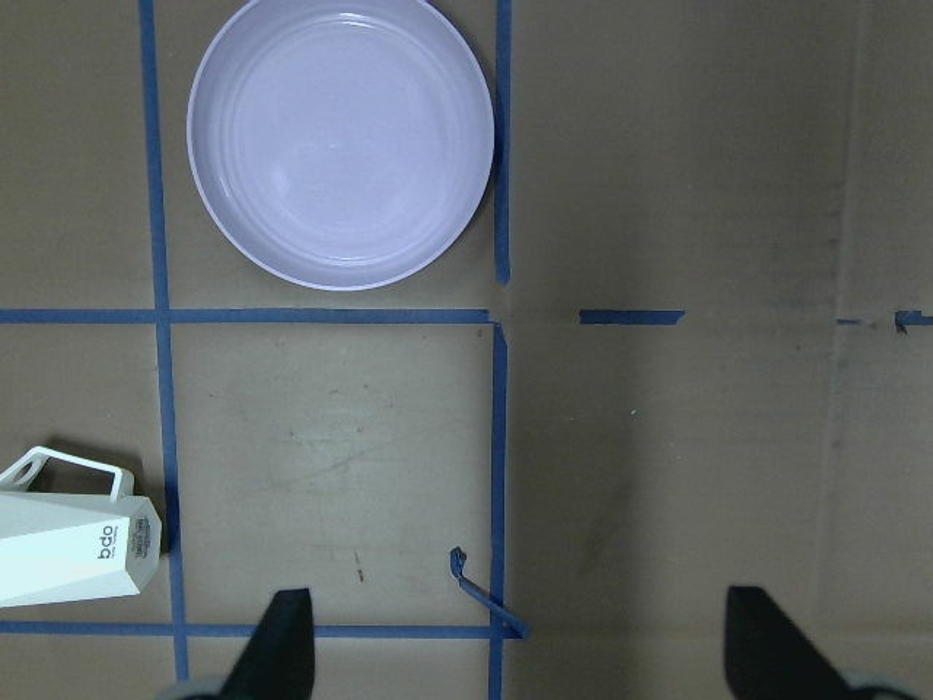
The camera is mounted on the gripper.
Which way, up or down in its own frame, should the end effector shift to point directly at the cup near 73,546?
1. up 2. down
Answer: 2. down
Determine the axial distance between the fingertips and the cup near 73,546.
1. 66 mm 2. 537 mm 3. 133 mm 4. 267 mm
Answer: 4. 267 mm
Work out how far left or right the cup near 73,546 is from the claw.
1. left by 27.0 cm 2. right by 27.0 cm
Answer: 1. left by 27.0 cm
